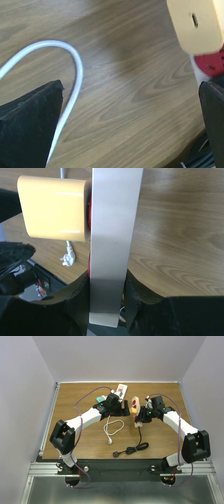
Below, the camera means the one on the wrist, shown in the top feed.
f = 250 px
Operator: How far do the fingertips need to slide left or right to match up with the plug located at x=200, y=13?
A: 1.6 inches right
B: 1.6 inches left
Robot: A: 1.6 inches right
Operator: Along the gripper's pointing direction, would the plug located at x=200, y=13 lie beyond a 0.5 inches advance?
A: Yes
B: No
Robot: A: Yes
